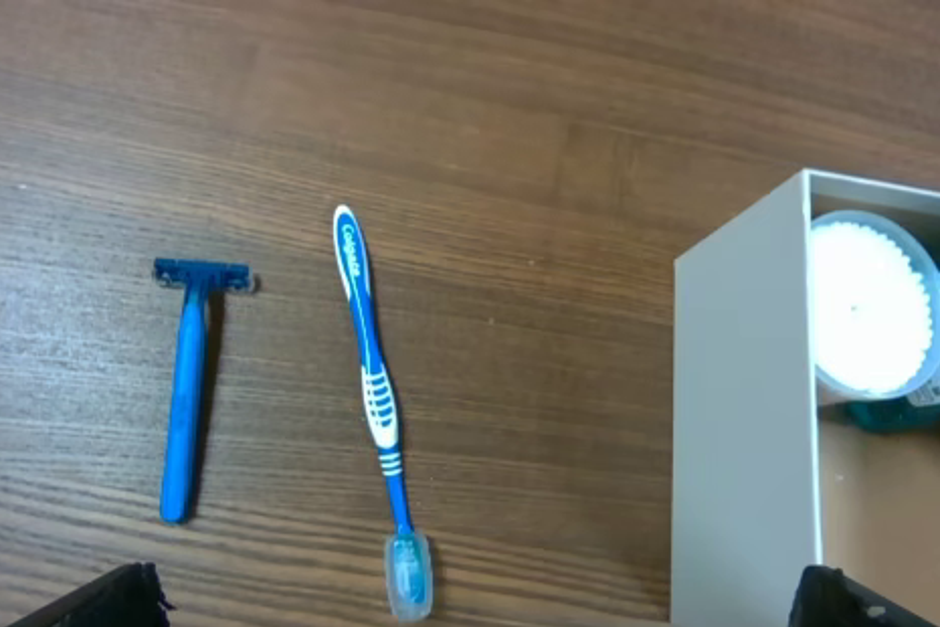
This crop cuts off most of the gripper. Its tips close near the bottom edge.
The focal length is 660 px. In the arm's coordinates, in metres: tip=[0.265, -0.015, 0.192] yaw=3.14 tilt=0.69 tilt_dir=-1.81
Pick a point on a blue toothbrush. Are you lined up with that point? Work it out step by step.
Blue toothbrush: at (409, 579)
Going straight down, the gripper lands at: (392, 537)
Error right in the picture ≈ 0.007 m
Error up in the picture ≈ -0.016 m
Picture right, in the arm's axes = (cos(yaw), sin(yaw)) = (cos(3.14), sin(3.14)) = (-1.000, 0.002)
Picture up, in the arm's axes = (-sin(yaw), cos(yaw)) = (-0.002, -1.000)
Move = error right × picture right + error up × picture up = 0.007 × (-1.000, 0.002) + (-0.016) × (-0.002, -1.000) = (-0.007, 0.016) m
New position = tip + move = (0.265, -0.015) + (-0.007, 0.016) = (0.258, 0.001) m
Length of the move = √((-0.007)² + 0.016²) = 0.017 m
Lined up (within 0.02 m)? 0.017 < 0.02, so yes
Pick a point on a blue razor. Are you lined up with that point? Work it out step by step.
Blue razor: at (203, 276)
Going straight down, the gripper lands at: (392, 537)
Error right in the picture ≈ -0.085 m
Error up in the picture ≈ 0.110 m
Picture right, in the arm's axes = (cos(yaw), sin(yaw)) = (cos(3.14), sin(3.14)) = (-1.000, 0.002)
Picture up, in the arm's axes = (-sin(yaw), cos(yaw)) = (-0.002, -1.000)
Move = error right × picture right + error up × picture up = -0.085 × (-1.000, 0.002) + 0.110 × (-0.002, -1.000) = (0.085, -0.110) m
New position = tip + move = (0.265, -0.015) + (0.085, -0.110) = (0.350, -0.125) m
Length of the move = √(0.085² + (-0.110)²) = 0.139 m
Lined up (within 0.02 m)? 0.139 ≥ 0.02, so no
